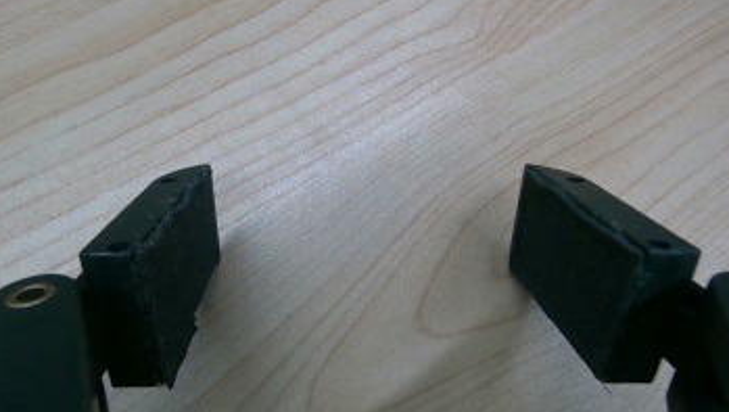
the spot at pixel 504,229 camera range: 111 mm
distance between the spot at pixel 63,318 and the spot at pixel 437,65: 110 mm
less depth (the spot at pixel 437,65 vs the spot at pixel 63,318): the spot at pixel 63,318
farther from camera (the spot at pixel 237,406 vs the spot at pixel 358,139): the spot at pixel 358,139
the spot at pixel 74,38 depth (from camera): 127 mm
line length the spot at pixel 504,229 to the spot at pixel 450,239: 14 mm
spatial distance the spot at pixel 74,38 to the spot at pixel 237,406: 113 mm
